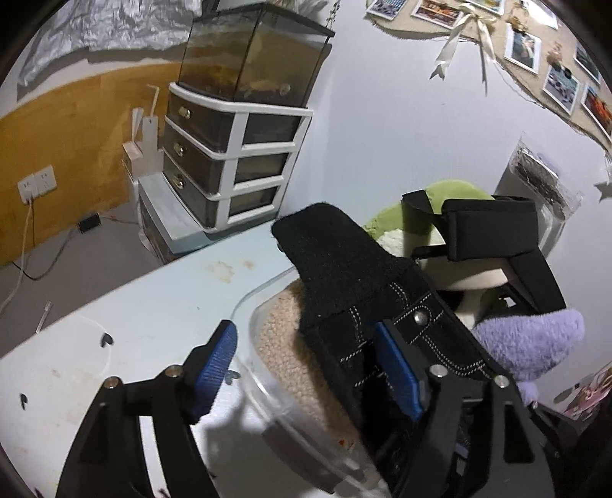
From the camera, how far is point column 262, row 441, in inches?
10.4 in
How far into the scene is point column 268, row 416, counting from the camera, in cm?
29.4 cm
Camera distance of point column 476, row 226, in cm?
12.8 cm
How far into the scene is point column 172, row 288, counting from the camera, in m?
0.383 m
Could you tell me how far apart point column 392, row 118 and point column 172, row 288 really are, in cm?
51.1 cm
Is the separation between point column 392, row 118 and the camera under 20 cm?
nope
